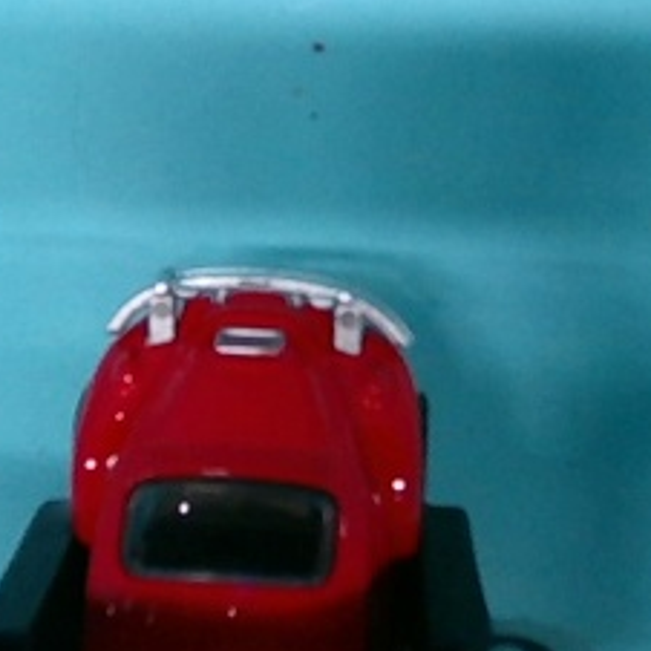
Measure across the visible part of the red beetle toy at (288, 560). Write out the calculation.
True size ≈ 3.8 cm
Opposite edges: (90, 560), (407, 560)
Apparent size = 407 - 90 = 317 px
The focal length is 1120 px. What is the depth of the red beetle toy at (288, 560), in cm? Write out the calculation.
Depth = focal length · true size / apparent size = 1120 · 3.8 / 317 = 13.4 cm
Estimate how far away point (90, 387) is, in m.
0.144
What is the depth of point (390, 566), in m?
0.133
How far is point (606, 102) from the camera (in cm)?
16.7
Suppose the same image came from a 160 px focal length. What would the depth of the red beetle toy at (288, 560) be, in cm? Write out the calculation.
Depth = focal length · true size / apparent size = 160 · 3.8 / 317 = 1.9 cm
